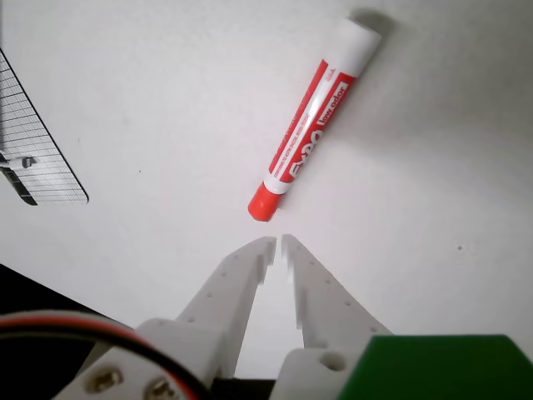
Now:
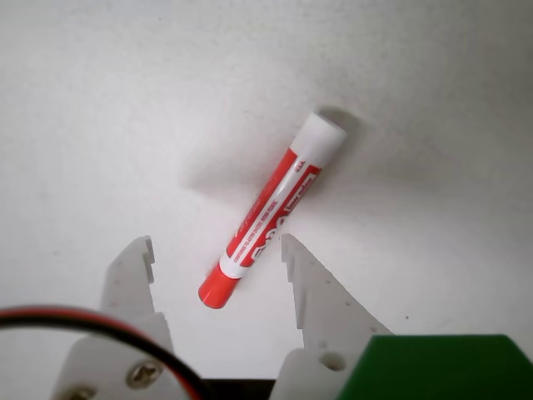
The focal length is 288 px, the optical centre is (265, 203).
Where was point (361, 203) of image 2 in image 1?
[403, 118]
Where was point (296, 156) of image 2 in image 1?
[327, 64]
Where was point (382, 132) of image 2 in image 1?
[425, 35]
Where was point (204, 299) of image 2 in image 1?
[253, 213]
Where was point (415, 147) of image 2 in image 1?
[463, 49]
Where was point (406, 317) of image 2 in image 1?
[459, 248]
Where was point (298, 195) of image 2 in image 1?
[331, 107]
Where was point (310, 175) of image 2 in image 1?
[341, 84]
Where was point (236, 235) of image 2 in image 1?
[276, 152]
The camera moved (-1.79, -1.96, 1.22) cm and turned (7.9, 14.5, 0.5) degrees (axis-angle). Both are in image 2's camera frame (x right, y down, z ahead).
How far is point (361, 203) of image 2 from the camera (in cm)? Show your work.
In image 1: (403, 118)
Lens distortion: small
With the camera's turn undone = (403, 118) rotated by (-7.9, -14.5, -0.5) degrees = (318, 164)
Shift in x = 318 - 361 = -43 px
Pixels from centre = 318 - 265 = 53 px
Depth = (focal length * move right - pixels from centre * move ahead) / shift = (288 * (-1.79) - 53 * 1.22) / (-43) = (-515.52 - 64.66) / (-43) = -580.18 / (-43) = 13.5 cm
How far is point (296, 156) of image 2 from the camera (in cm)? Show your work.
In image 1: (327, 64)
Lens distortion: small
With the camera's turn undone = (327, 64) rotated by (-7.9, -14.5, -0.5) degrees = (251, 112)
Shift in x = 251 - 296 = -45 px
Pixels from centre = 251 - 265 = -14 px
Depth = (focal length * move right - pixels from centre * move ahead) / shift = (288 * (-1.79) - (-14) * 1.22) / (-45) = (-515.52 - (-17.08)) / (-45) = -498.44 / (-45) = 11.1 cm
